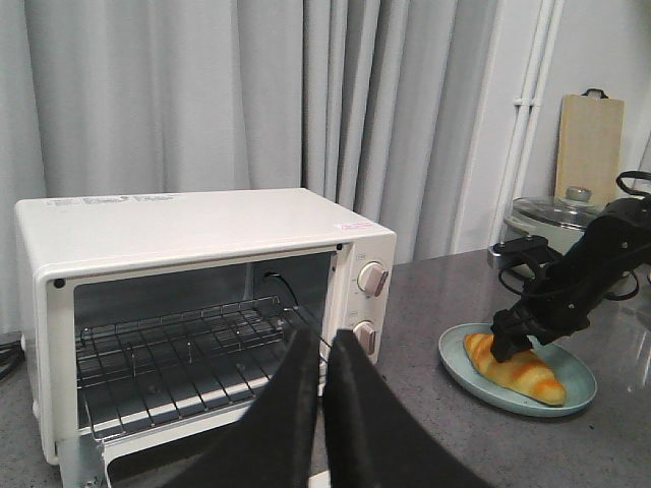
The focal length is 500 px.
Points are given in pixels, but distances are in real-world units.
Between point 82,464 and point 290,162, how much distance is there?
1.795 ft

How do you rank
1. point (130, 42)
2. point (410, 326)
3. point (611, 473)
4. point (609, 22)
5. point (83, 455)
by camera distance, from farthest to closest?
point (609, 22) → point (410, 326) → point (130, 42) → point (611, 473) → point (83, 455)

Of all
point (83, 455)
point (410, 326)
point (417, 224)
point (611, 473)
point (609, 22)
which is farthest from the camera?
point (609, 22)

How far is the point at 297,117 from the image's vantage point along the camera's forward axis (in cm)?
82.2

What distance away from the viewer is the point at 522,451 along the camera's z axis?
0.546 meters

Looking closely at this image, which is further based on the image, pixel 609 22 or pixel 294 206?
pixel 609 22

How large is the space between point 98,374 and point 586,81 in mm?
1148

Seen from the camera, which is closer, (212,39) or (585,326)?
(585,326)

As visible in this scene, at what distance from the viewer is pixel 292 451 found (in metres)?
0.067

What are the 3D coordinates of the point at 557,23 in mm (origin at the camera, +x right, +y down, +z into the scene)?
(472, -407, 1032)

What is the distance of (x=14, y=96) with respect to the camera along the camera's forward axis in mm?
586

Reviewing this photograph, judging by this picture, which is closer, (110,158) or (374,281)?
(374,281)

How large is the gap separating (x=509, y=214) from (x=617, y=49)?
1.643 feet

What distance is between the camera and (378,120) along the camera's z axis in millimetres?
917

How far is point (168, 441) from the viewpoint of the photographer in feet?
1.488

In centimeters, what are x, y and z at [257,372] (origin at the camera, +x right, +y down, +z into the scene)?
(-7.5, 16.4, 55.5)

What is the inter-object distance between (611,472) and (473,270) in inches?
21.04

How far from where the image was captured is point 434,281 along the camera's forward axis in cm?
96.7

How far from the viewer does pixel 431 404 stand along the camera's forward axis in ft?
1.990

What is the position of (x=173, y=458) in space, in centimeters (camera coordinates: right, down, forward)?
(-14.6, 22.4, 48.4)

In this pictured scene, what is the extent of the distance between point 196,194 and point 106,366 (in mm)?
220

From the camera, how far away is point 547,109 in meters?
1.120

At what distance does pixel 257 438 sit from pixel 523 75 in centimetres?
114.8
